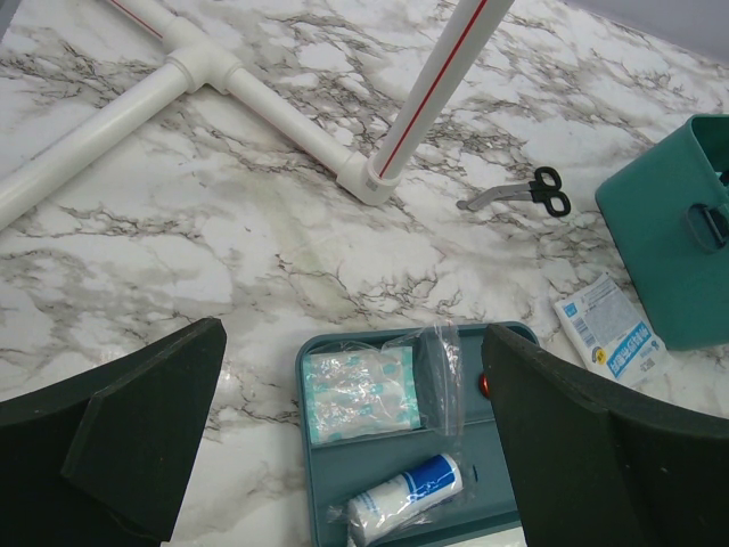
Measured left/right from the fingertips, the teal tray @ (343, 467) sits 11 mm to the left.
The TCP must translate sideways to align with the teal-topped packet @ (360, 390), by 1 mm to the right.
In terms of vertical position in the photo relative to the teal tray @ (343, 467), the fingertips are further up.
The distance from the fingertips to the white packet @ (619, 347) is 387 mm.
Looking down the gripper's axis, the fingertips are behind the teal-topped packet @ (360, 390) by 75 mm.
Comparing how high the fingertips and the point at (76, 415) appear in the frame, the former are higher.
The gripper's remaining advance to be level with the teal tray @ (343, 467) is 22 mm.
